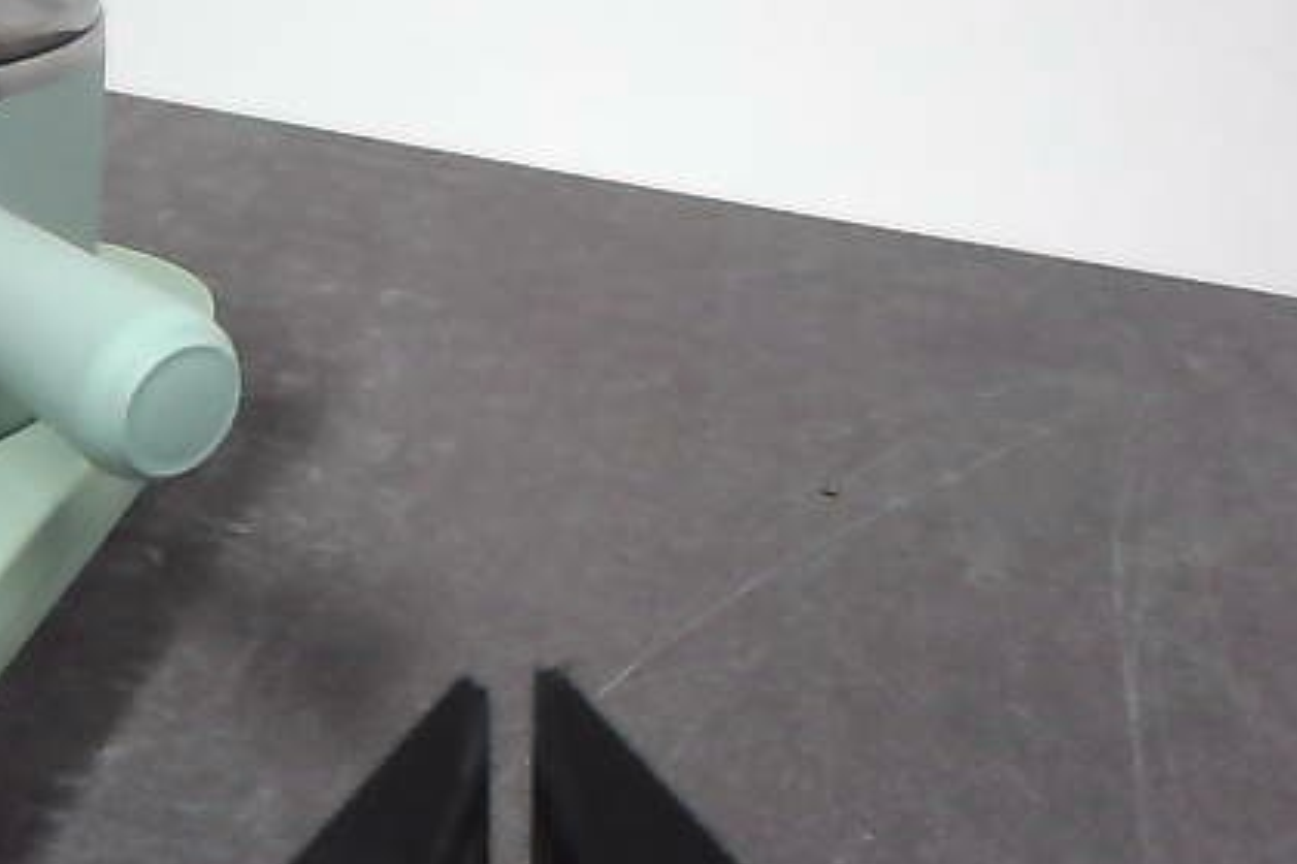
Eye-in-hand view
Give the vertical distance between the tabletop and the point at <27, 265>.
0.117 metres

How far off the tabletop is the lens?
0.223 metres

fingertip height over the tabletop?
0.141 metres

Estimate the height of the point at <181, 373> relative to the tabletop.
0.113 metres

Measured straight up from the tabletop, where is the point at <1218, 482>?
0.000 metres

